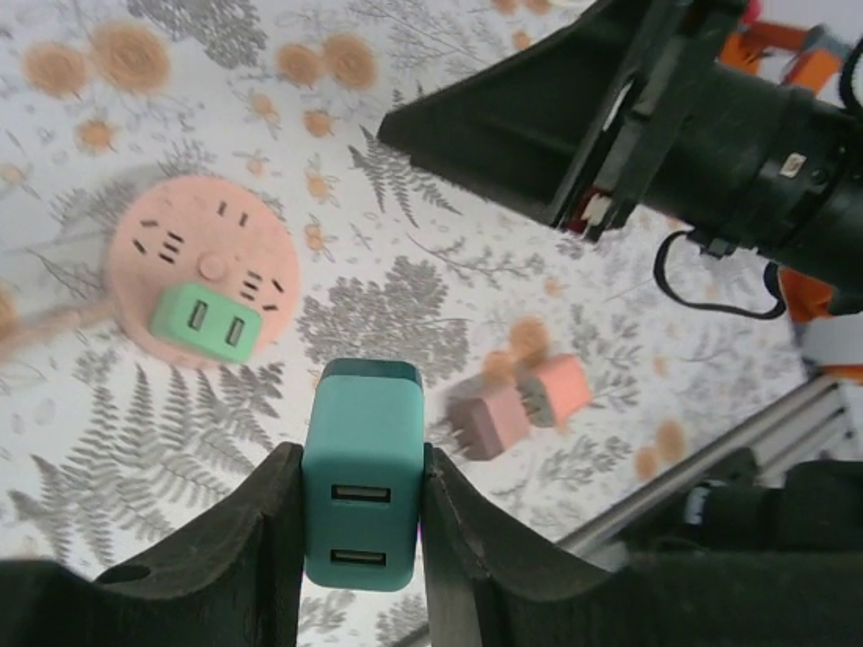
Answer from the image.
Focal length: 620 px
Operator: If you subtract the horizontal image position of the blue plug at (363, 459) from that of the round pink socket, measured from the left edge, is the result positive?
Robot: no
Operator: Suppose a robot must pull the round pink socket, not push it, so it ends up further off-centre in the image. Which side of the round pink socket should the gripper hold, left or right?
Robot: left
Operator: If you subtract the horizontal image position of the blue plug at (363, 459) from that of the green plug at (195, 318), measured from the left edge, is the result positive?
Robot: no
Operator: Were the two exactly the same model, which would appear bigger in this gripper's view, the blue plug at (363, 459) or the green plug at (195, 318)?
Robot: the blue plug
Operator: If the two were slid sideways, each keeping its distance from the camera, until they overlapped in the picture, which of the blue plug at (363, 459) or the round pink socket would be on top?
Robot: the blue plug
